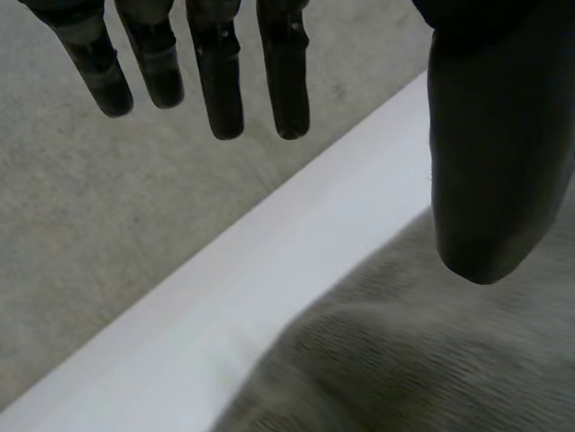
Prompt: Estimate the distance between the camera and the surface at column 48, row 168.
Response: Around 21.8 inches.

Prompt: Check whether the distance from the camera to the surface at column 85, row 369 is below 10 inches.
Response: No.

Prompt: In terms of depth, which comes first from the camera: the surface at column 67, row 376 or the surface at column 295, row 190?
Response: It looks like the surface at column 67, row 376 is nearer.

